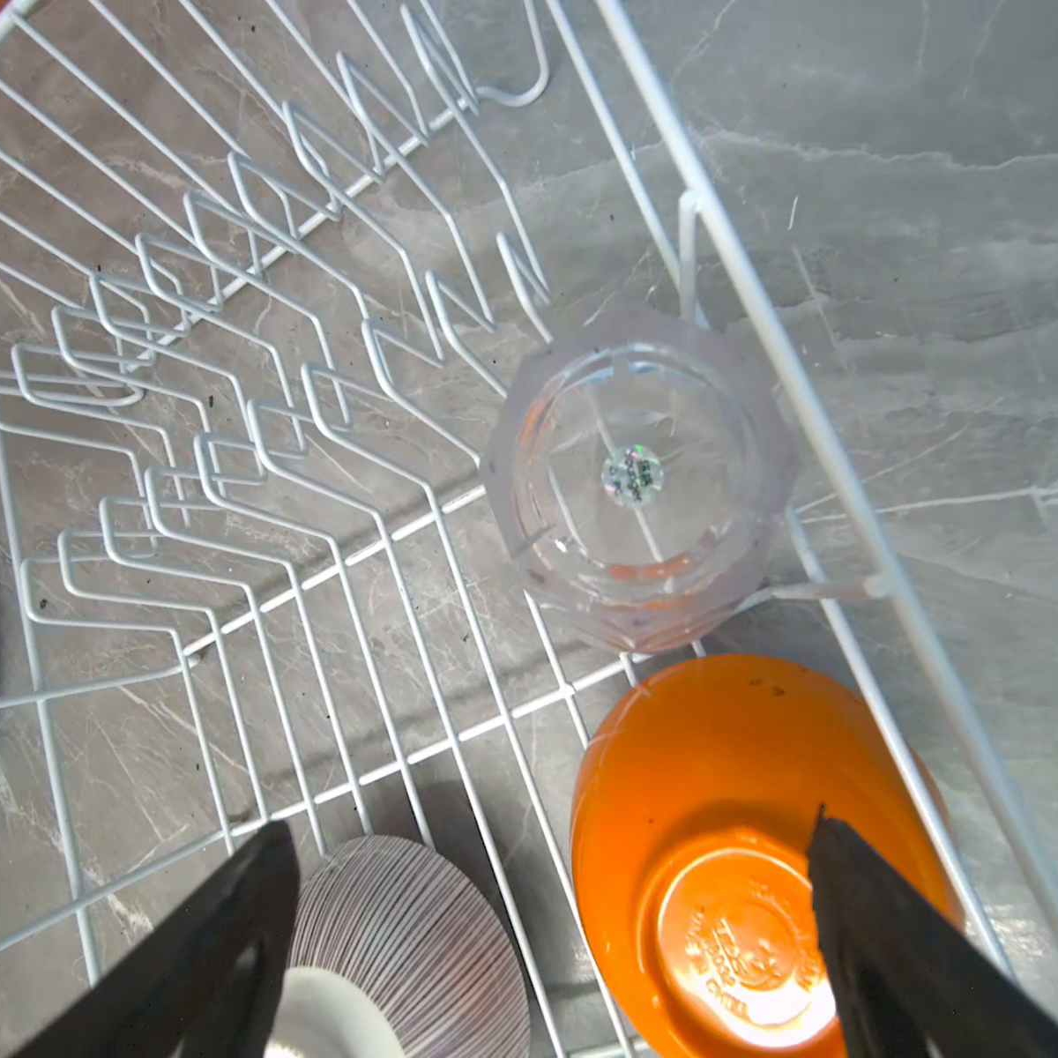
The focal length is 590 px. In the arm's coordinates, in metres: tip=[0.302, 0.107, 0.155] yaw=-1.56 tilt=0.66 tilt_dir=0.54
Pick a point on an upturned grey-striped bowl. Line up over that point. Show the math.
Upturned grey-striped bowl: at (394, 906)
Going straight down, the gripper lands at: (652, 721)
Offset right in the picture ≈ -0.092 m
Offset up in the picture ≈ -0.067 m
Picture right, in the arm's axes = (cos(yaw), sin(yaw)) = (cos(-1.56), sin(-1.56)) = (0.011, -1.000)
Picture up, in the arm's axes = (-sin(yaw), cos(yaw)) = (1.000, 0.011)
Move = offset right * picture right + offset up * picture up = -0.092 * (0.011, -1.000) + (-0.067) * (1.000, 0.011) = (-0.068, 0.091) m
New position = tip + move = (0.302, 0.107) + (-0.068, 0.091) = (0.234, 0.198) m
Length of the move = sqrt((-0.068)^2 + 0.091^2) = 0.114 m
Lined up to begin with (within 0.02 m)? 0.114 >= 0.02, so no
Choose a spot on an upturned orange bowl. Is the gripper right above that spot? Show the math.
Upturned orange bowl: at (733, 825)
Going straight down, the gripper lands at: (652, 721)
Offset right in the picture ≈ 0.024 m
Offset up in the picture ≈ -0.016 m
Picture right, in the arm's axes = (cos(yaw), sin(yaw)) = (cos(-1.56), sin(-1.56)) = (0.011, -1.000)
Picture up, in the arm's axes = (-sin(yaw), cos(yaw)) = (1.000, 0.011)
Move = offset right * picture right + offset up * picture up = 0.024 * (0.011, -1.000) + (-0.016) * (1.000, 0.011) = (-0.016, -0.024) m
New position = tip + move = (0.302, 0.107) + (-0.016, -0.024) = (0.286, 0.083) m
Length of the move = sqrt((-0.016)^2 + (-0.024)^2) = 0.029 m
Lined up (within 0.02 m)? 0.029 >= 0.02, so no
